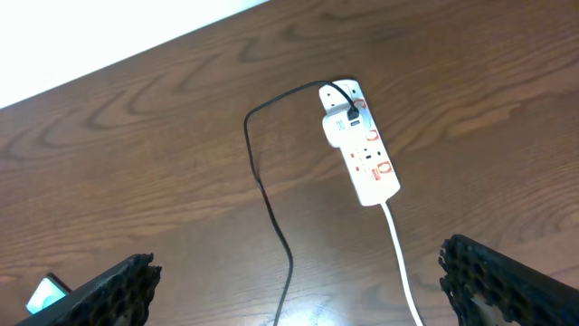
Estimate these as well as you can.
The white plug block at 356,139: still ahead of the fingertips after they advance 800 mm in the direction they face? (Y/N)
N
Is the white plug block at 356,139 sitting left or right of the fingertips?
right
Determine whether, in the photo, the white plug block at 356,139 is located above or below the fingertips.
above
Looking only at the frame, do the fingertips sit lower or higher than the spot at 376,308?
higher
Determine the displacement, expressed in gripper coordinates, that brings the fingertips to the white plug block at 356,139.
right: 107 mm, down: 87 mm, forward: 360 mm
